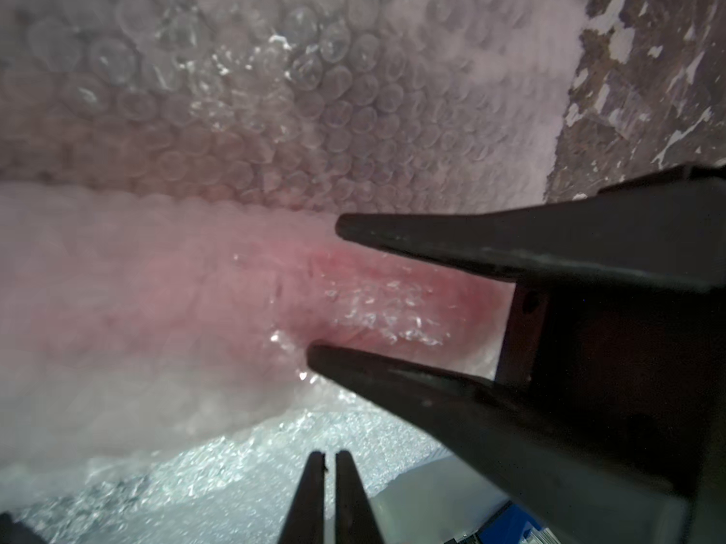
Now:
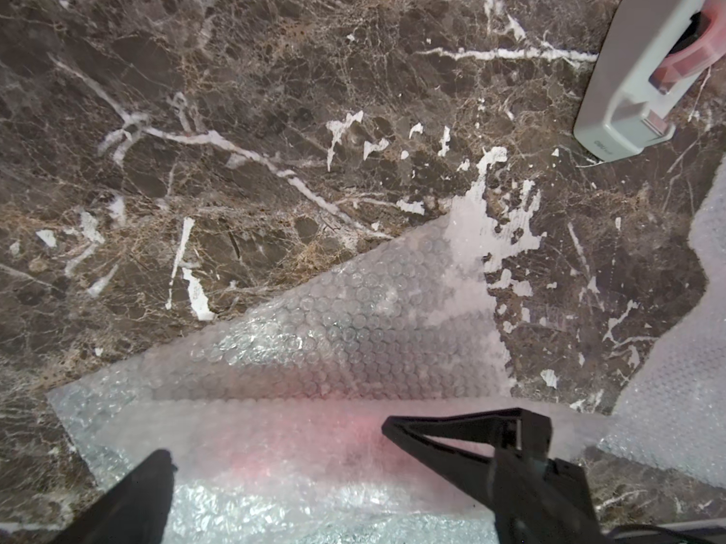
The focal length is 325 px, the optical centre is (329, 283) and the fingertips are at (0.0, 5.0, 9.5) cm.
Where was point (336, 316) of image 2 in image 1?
[313, 9]
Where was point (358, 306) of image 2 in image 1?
out of view
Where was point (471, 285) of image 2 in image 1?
[561, 8]
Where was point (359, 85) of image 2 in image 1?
out of view
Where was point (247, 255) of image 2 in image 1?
out of view
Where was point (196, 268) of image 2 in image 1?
out of view
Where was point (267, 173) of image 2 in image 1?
out of view
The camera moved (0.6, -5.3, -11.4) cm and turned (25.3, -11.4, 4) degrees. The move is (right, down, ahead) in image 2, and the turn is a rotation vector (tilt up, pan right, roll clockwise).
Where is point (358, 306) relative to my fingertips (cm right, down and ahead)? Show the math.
Match in image 1: out of view, so can't triangulate
Depth by eye ≈ 24.0 cm
Right of the camera = (x − centre x) × depth ÷ focal length = (358 − 329) × 24.0 ÷ 325 = 2.1 cm
Down from the camera = (y − centre y) × depth ÷ focal length = (306 − 283) × 24.0 ÷ 325 = 1.7 cm
From the fingertips = (right, down, depth) − fingertips = (2.1, 1.7, 24.0) − (0.0, 5.0, 9.5) = (2.1, -3.3, 14.5) cm
Between the fingers? no
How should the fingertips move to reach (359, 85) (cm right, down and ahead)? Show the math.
Match in image 1: out of view, so can't triangulate
Depth by eye ≈ 21.7 cm
Right of the camera ≈ 2.0 cm
Down from the camera ≈ -12.4 cm
From the fingertips = (right, down, depth) − fingertips = (2.0, -12.4, 21.7) − (0.0, 5.0, 9.5) = (2.0, -17.4, 12.2) cm
Between the fingers? no
